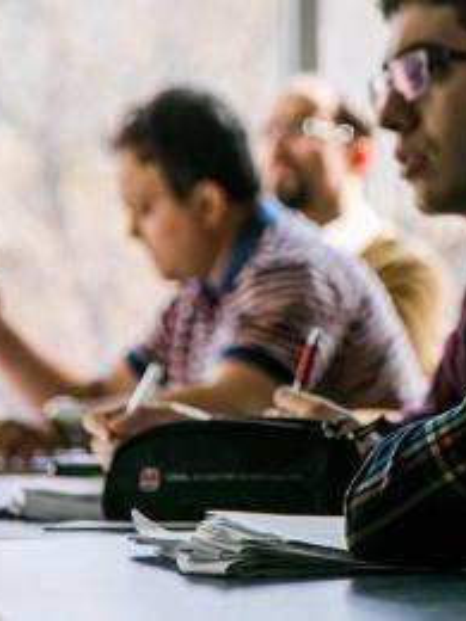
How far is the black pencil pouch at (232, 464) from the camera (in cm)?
191.6
